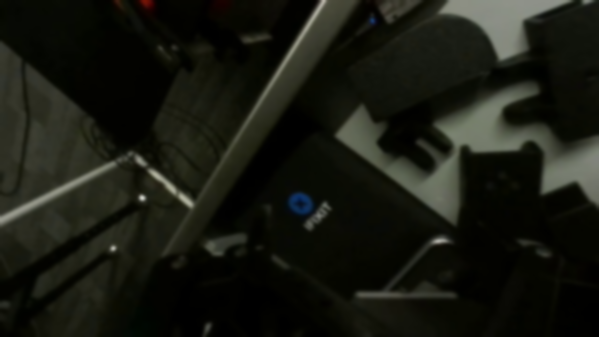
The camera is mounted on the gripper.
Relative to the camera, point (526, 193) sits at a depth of 22.6 cm.
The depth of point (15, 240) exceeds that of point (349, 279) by 184.5 cm.
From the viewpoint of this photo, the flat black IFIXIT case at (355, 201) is 28.7 cm away.
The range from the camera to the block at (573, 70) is 20.6 cm.
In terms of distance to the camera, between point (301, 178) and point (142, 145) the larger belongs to point (142, 145).
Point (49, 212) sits 190.2 cm from the camera.
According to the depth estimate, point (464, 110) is 25.7 cm from the camera.
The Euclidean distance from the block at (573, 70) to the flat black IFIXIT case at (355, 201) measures 16.7 cm.
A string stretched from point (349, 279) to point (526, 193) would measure 16.3 cm.
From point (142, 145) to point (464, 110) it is 144.5 cm.
